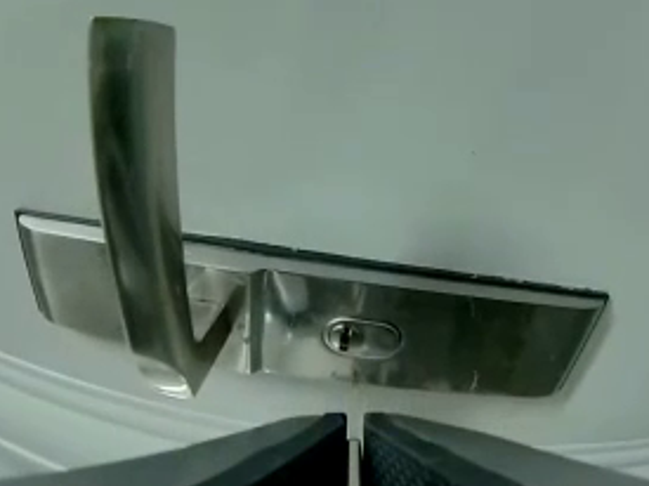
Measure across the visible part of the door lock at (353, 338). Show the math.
Actual size ≈ 3.8 cm
Edges: (321, 335), (399, 343)
Size in the image = √((399 - 321)² + (343 - 335)²) = 78 px
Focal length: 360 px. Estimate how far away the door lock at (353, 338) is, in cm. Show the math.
Distance from the camera = focal length × actual size / size in the image = 360 × 3.8 / 78 = 17.5 cm
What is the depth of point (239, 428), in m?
0.214
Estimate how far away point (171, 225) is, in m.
0.102
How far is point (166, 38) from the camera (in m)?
0.081
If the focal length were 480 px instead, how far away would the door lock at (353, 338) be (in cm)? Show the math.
Distance from the camera = focal length × actual size / size in the image = 480 × 3.8 / 78 = 23.4 cm
